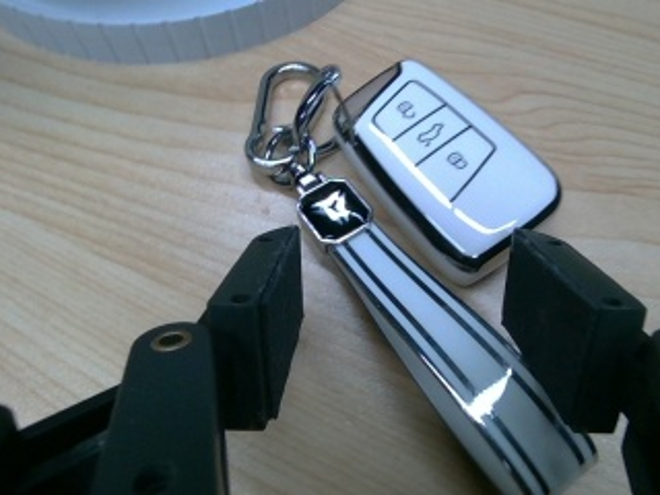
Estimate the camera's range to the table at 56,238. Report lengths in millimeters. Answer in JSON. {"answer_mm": 129}
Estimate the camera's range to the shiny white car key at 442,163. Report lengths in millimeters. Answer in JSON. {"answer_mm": 115}
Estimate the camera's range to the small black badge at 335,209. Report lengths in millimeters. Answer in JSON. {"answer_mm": 120}
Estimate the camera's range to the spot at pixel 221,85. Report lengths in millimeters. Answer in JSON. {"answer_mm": 153}
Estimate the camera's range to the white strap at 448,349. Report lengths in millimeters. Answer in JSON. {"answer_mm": 94}
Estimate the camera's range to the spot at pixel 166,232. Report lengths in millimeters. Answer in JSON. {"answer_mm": 128}
